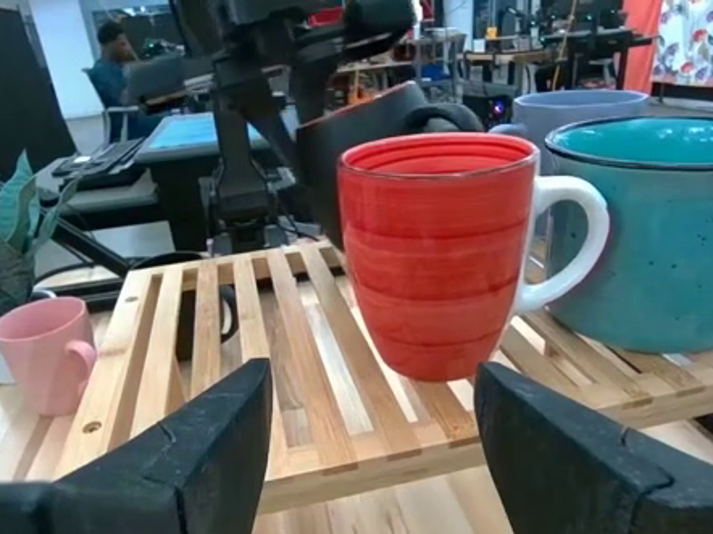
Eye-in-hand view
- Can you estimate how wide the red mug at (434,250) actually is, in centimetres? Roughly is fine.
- 12 cm
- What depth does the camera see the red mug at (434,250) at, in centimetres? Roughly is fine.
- 22 cm
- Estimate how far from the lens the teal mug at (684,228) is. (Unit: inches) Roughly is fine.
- 9 in
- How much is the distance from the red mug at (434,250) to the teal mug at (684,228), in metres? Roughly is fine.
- 0.11 m
